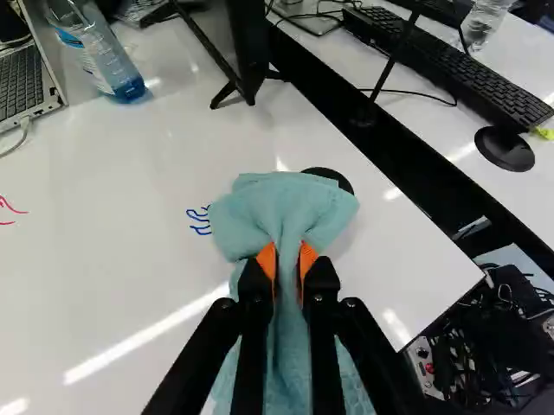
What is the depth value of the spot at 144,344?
205 millimeters
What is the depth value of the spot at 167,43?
455 millimeters
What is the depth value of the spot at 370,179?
291 millimeters
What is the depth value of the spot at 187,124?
342 millimeters
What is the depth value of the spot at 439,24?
462 millimeters
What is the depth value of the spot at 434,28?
453 millimeters
